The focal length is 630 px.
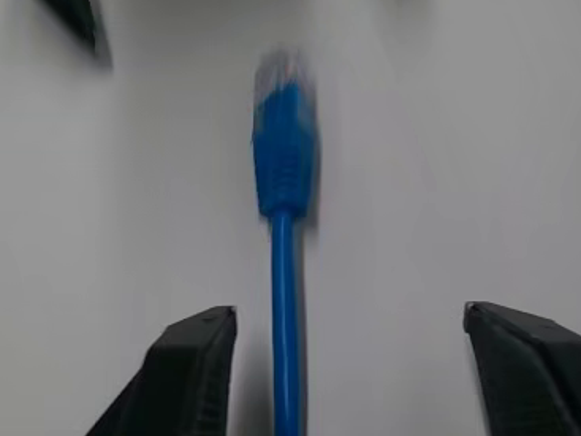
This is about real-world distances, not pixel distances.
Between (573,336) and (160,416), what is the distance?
5.2 centimetres

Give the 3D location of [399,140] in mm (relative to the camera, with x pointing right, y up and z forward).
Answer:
(25, 17, 143)

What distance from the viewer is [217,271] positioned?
0.130 m

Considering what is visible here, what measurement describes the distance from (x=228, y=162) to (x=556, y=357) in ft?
0.290

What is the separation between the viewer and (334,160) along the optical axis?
0.142 m

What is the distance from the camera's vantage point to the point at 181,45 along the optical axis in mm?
163

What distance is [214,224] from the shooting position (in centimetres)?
13.6

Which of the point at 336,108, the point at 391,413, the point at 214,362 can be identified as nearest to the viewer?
the point at 214,362

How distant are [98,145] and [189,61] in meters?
0.031

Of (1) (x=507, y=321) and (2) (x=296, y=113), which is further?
(2) (x=296, y=113)

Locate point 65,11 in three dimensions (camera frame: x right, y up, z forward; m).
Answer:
(-0.053, 0.049, 0.152)

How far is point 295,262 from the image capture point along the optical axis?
0.123 m

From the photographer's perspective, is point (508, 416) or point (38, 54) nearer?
point (508, 416)

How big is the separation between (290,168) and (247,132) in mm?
23

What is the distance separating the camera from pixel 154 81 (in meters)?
0.157

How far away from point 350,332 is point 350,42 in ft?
0.250

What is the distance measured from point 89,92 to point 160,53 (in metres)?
0.020

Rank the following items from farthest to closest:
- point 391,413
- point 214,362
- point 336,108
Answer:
point 336,108 > point 391,413 > point 214,362

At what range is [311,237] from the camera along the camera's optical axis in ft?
0.434

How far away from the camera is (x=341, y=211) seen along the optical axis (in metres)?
0.135

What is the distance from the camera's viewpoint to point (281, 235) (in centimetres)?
12.4

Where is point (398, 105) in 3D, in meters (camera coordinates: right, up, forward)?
(0.025, 0.026, 0.148)

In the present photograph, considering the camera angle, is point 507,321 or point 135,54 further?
point 135,54
